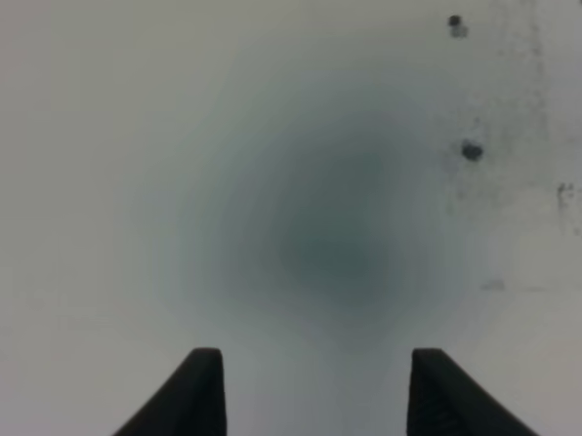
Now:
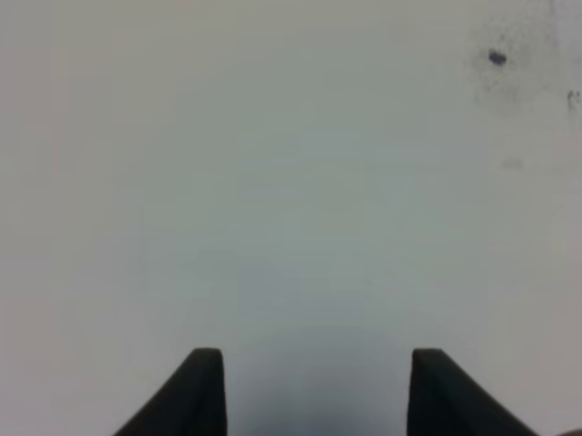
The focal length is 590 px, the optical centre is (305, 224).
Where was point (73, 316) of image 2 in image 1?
out of view
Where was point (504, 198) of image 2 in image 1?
[485, 331]
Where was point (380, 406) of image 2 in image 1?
out of view
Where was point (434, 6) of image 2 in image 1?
[394, 90]
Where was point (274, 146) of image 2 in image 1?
[235, 304]
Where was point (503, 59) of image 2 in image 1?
[479, 151]
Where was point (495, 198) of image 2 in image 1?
[476, 332]
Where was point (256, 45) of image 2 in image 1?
[195, 179]
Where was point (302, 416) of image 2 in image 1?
out of view
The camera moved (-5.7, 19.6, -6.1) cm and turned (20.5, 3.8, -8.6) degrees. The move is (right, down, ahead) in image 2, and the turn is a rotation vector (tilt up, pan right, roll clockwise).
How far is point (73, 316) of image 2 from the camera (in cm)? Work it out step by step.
In image 1: out of view, so can't triangulate
Depth by eye: about 31.2 cm
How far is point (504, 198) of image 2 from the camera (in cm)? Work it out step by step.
In image 1: (485, 331)
Lens distortion: small
Without the rotation = (485, 331) rotated by (-20.5, -3.8, 8.6) degrees = (429, 598)
Shift in y = 598 - 198 = 400 px
Pixels from centre = 598 - 224 = 374 px
Depth = (focal length * move down - pixels from centre * move ahead) / shift = (590 * 19.6 - 374 * (-6.1)) / 400 = (11564 - (-2281.4)) / 400 = 13845.4 / 400 = 34.6 cm
